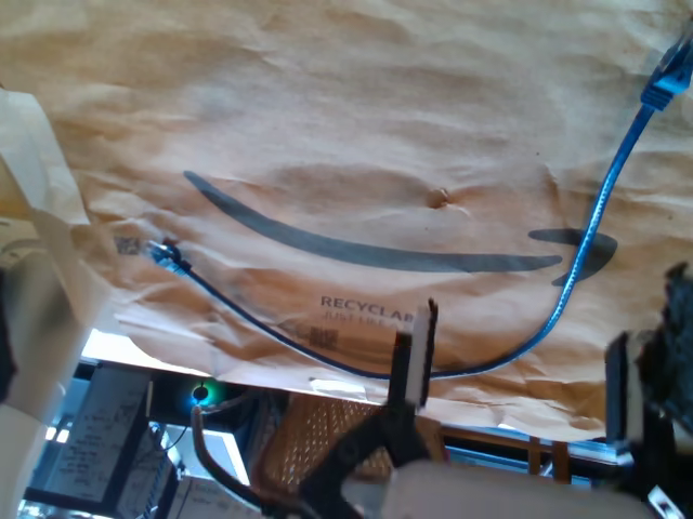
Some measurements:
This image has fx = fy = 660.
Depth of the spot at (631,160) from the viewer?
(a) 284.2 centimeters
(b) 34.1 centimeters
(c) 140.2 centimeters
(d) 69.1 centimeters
(b)
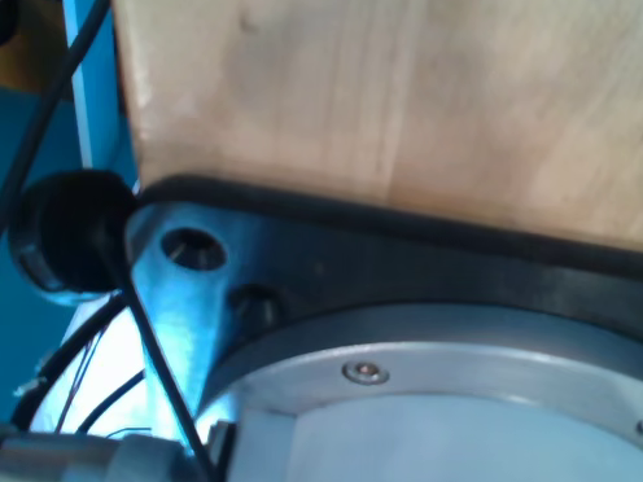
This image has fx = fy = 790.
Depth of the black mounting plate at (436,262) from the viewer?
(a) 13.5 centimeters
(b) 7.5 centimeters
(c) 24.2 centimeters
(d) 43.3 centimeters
(a)
